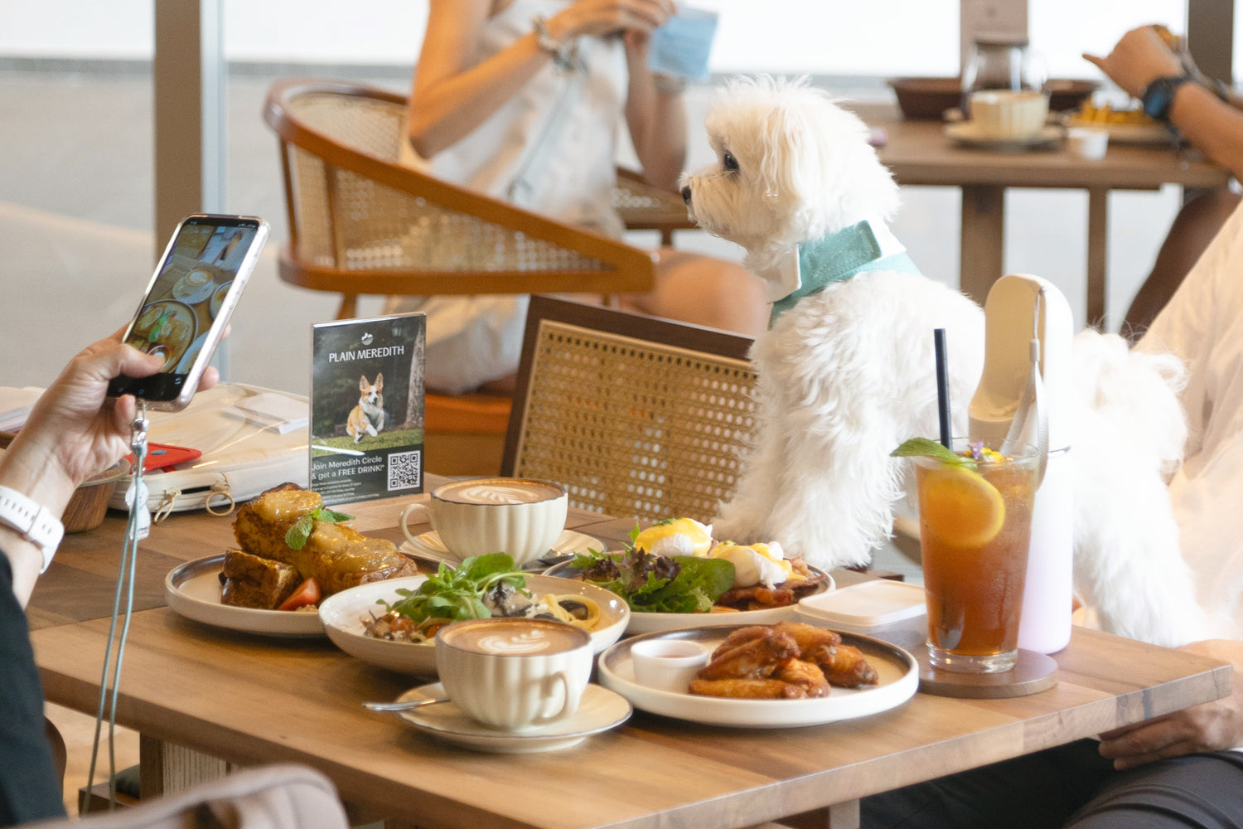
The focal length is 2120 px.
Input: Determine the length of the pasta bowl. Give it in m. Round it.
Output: around 0.2 meters
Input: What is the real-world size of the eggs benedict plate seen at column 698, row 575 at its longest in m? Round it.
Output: around 0.2 meters
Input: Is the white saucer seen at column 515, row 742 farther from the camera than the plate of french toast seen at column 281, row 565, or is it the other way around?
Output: the plate of french toast
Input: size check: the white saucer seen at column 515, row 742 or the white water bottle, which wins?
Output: the white water bottle
